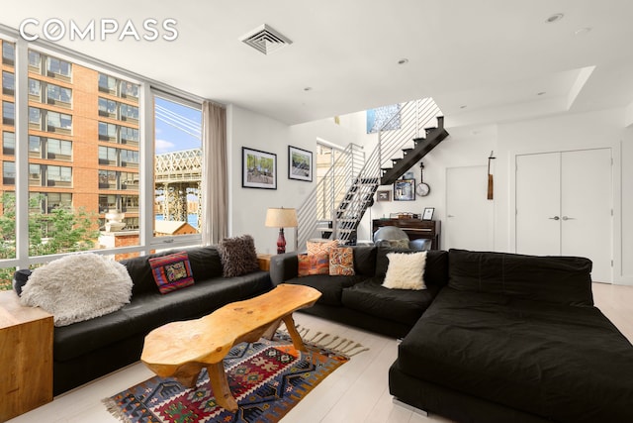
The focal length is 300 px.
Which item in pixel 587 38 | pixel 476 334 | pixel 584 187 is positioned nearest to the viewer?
pixel 476 334

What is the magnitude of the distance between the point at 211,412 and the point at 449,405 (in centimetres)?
136

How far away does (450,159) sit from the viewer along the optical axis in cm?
659

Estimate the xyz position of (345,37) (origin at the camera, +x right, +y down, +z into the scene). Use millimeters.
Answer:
(264, -1572, 2713)

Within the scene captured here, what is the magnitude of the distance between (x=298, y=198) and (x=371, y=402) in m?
4.41

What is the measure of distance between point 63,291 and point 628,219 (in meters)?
6.95

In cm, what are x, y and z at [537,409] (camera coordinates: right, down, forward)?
(103, 93, 141)

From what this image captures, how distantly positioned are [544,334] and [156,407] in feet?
7.79

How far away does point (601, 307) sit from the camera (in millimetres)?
3568

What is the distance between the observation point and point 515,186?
5.21 metres

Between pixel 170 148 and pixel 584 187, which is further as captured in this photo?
pixel 584 187

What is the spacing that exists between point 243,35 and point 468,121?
428 cm

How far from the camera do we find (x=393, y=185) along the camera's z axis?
7.22 metres

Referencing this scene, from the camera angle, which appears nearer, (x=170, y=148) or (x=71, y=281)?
(x=71, y=281)

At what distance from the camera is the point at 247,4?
2.28 meters

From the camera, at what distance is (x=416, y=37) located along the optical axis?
271 cm

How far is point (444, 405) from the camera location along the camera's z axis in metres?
1.65

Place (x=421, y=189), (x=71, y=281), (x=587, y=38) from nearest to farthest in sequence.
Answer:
(x=71, y=281), (x=587, y=38), (x=421, y=189)

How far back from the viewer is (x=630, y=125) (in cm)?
439

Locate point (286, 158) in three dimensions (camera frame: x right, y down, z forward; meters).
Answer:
(-0.56, -1.00, 5.60)

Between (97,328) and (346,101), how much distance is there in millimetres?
3882

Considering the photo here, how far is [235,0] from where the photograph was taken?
2229 mm

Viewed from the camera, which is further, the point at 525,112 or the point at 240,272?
the point at 525,112
